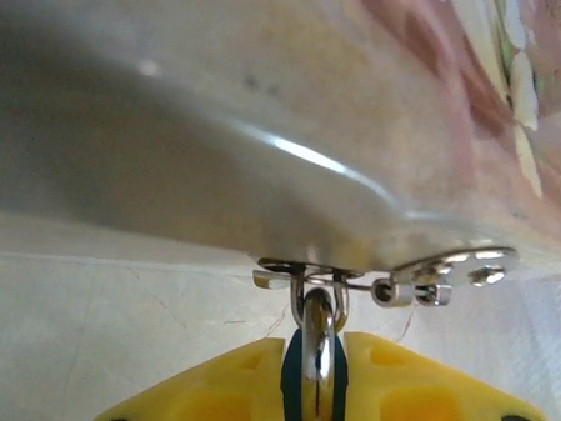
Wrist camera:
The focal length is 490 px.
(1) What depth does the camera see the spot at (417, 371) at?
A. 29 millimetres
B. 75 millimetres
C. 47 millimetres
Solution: B
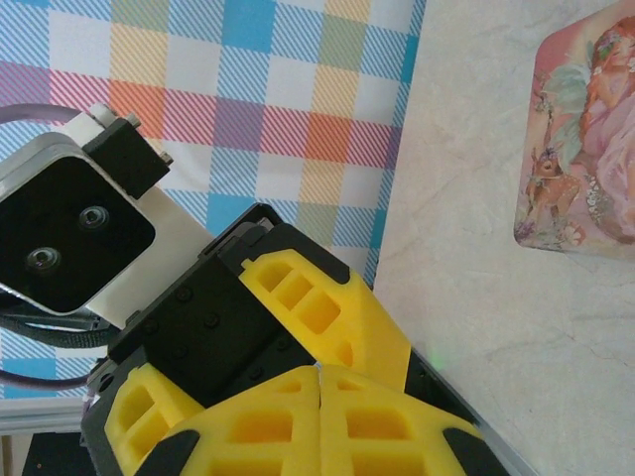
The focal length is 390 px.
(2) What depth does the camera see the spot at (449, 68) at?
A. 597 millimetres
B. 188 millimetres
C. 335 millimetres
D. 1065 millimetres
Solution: A
